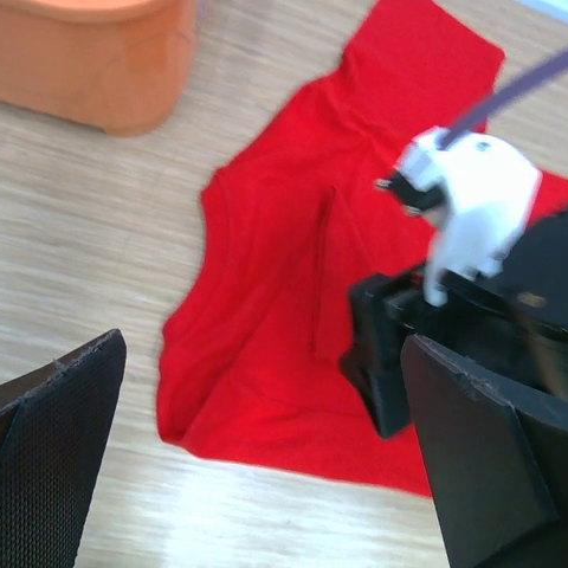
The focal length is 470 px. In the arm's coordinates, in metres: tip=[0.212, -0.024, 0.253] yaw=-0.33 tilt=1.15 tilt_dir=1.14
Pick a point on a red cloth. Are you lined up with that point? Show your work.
Red cloth: pixel (255, 391)
Where the gripper would land if it went straight down: (199, 384)
Error right in the picture ≈ 0.046 m
Error up in the picture ≈ -0.004 m
Picture right, in the arm's axes = (cos(yaw), sin(yaw)) = (cos(-0.33), sin(-0.33)) = (0.946, -0.324)
Picture up, in the arm's axes = (-sin(yaw), cos(yaw)) = (0.324, 0.946)
Move = error right × picture right + error up × picture up = 0.046 × (0.946, -0.324) + (-0.004) × (0.324, 0.946) = (0.042, -0.019) m
Goal = tip + move = (0.212, -0.024) + (0.042, -0.019) = (0.254, -0.043) m
Distance to move = √(0.042² + (-0.019)²) = 0.046 m
Lined up (within 0.02 m)? 0.046 ≥ 0.02, so no
